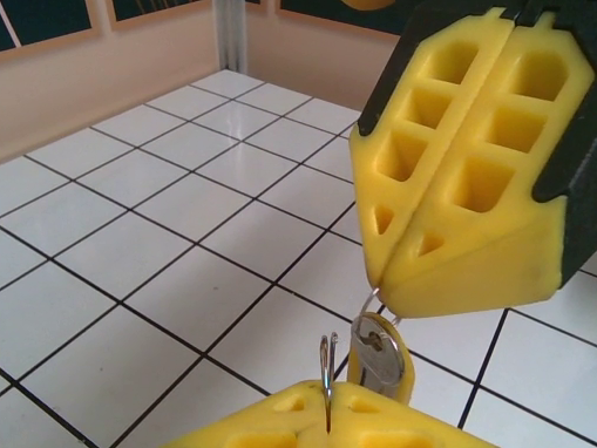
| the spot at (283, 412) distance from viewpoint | 3.0in |
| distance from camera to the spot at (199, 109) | 28.9in |
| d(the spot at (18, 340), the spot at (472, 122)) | 16.3in |
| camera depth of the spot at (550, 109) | 3.4in |
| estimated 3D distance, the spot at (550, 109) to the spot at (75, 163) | 24.2in |
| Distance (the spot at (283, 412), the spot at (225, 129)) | 25.3in |
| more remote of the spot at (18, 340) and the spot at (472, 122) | the spot at (18, 340) |
